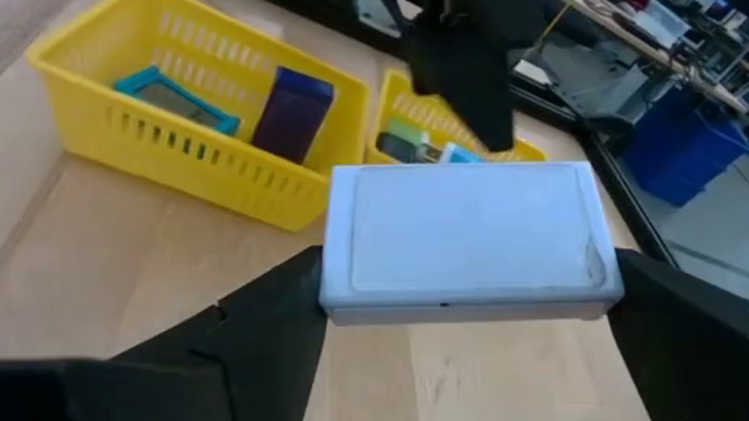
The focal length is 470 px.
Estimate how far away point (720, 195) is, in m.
3.71
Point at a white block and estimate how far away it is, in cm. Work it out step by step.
Location: (469, 241)
Endpoints: (326, 245), (610, 239)
Size in pixels = √((610 − 326)² + (245 − 239)²) = 284 px
Actual size ≈ 5.9 cm
Distance = focal length × actual size ÷ size in pixels = 470 × 5.9 ÷ 284 = 9.8 cm
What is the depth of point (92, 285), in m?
0.20
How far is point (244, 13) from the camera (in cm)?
40.9
